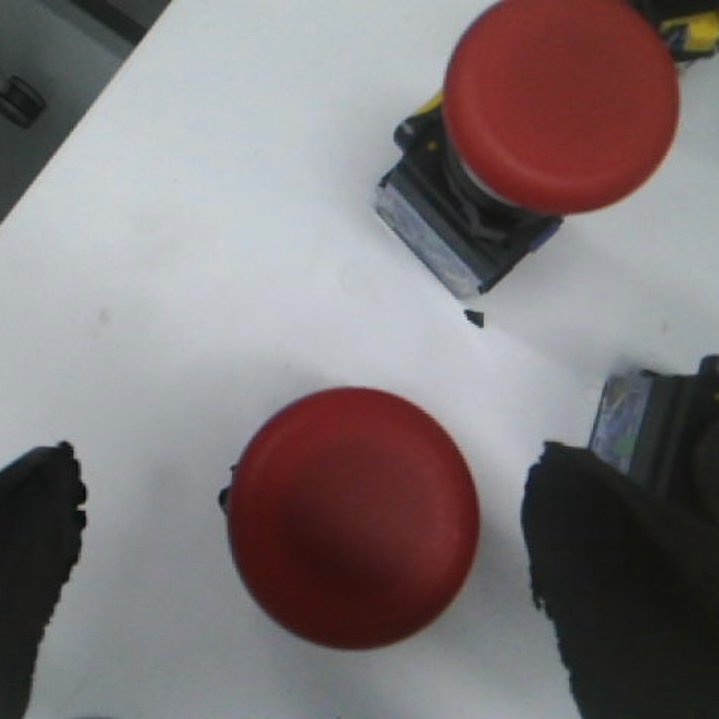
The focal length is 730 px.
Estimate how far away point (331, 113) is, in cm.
19.6
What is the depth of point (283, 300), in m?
0.190
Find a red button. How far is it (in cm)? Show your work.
Position in the image: (354, 508)
Edge pixels: (352, 388), (352, 647)
Apparent size = 647 − 388 = 259 px
Real size ≈ 3.8 cm
Distance from the camera = focal length × real size / apparent size = 730 × 3.8 / 259 = 10.7 cm
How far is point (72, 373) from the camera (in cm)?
18.5
